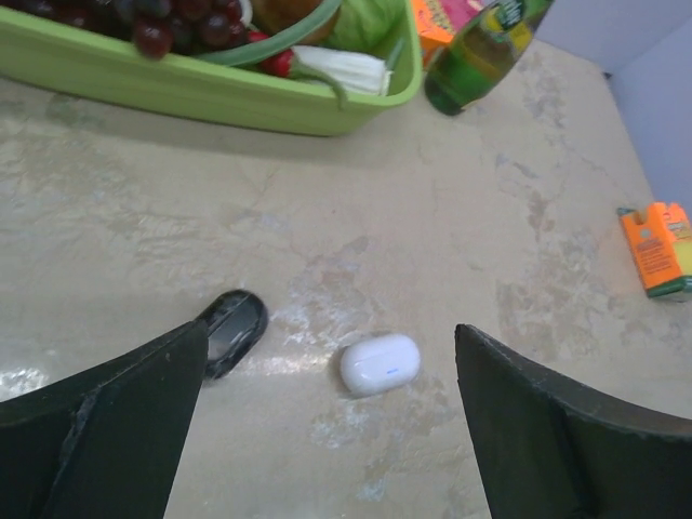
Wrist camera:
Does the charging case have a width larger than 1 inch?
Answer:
Yep
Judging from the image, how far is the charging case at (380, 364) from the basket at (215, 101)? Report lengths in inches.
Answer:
8.8 inches
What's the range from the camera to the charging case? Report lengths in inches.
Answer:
12.0 inches
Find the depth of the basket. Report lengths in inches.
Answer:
11.9 inches
